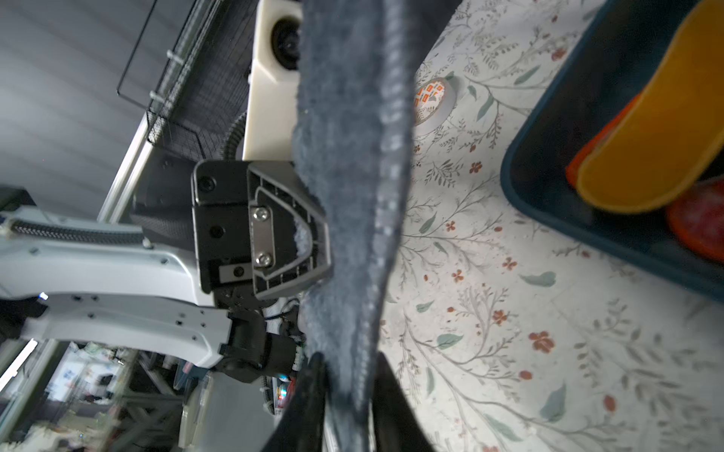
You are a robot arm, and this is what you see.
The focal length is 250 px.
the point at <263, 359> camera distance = 406 millimetres.
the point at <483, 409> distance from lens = 221 millimetres.
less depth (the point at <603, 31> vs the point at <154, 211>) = The point at <154, 211>.
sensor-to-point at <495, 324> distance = 239 millimetres.
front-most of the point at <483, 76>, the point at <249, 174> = The point at <249, 174>.
